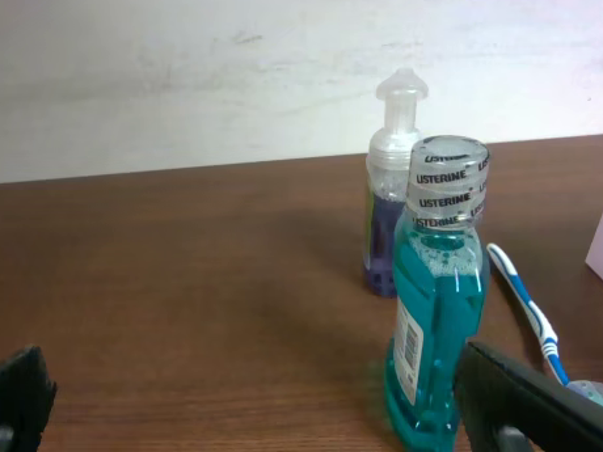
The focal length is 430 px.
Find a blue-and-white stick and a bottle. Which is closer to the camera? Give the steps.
Blue-and-white stick: pixel (548, 339), depth ≈ 28.7 cm
Bottle: pixel (441, 260), depth ≈ 18.4 cm
Depths: 18.4 < 28.7
Closer to the camera: bottle
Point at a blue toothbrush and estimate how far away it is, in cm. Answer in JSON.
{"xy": [598, 388], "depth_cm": 24.7}
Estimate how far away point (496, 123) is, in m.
0.585
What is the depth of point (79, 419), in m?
0.284
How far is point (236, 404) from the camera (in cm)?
28.1
